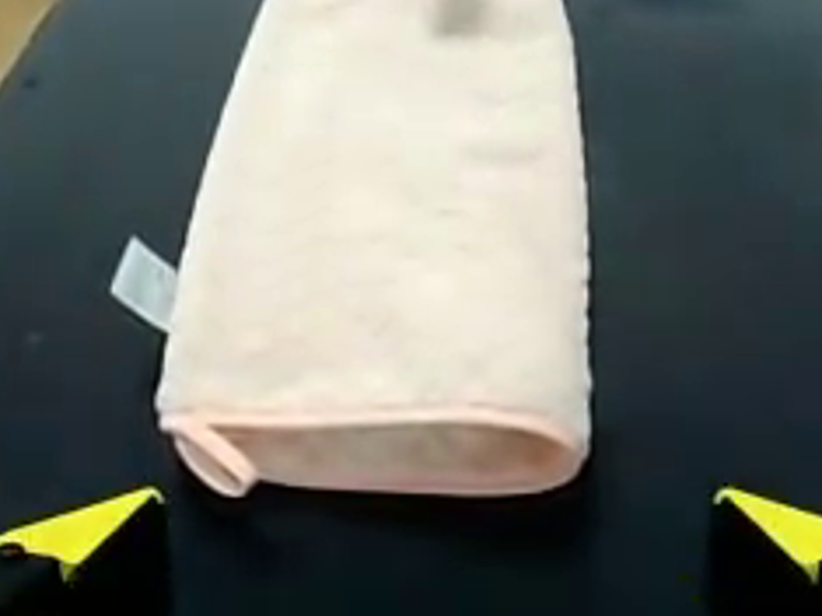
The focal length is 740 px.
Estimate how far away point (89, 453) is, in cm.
28.0
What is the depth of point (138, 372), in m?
0.31
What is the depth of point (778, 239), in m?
0.37
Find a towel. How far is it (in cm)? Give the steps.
Location: (397, 232)
Edge pixels: (194, 210), (585, 210)
Size in pixels = 585 − 194 = 391 px
True size ≈ 17.5 cm
Depth = focal length × true size / size in pixels = 740 × 17.5 / 391 = 33.1 cm
